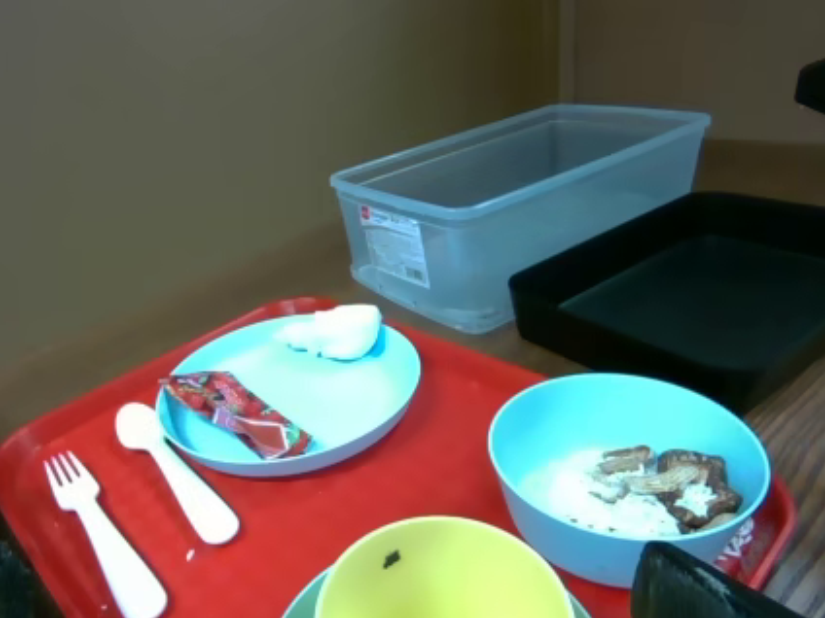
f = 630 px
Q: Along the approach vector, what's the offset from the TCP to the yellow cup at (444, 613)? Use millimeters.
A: 92 millimeters
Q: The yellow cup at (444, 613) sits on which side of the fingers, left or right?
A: Right
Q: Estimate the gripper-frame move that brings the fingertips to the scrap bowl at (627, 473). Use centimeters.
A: Right 15.3 centimeters, then down 12.7 centimeters, then forward 19.3 centimeters
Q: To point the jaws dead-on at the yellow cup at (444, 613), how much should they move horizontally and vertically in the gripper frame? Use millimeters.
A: Right 41 millimeters, then down 112 millimeters
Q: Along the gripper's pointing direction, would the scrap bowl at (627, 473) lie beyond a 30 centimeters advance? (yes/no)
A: No
